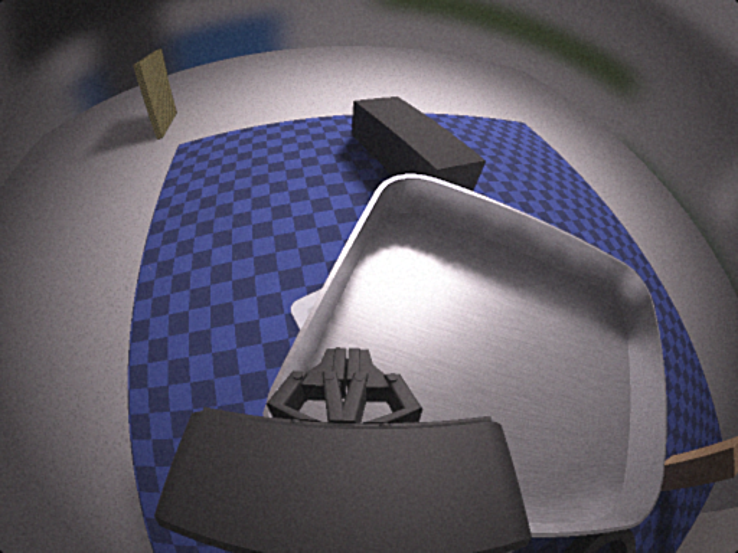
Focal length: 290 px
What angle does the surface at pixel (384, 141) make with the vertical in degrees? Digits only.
0

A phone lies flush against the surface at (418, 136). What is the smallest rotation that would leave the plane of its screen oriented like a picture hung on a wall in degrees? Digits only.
90

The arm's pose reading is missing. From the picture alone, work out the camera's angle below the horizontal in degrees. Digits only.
56

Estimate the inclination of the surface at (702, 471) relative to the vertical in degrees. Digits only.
0

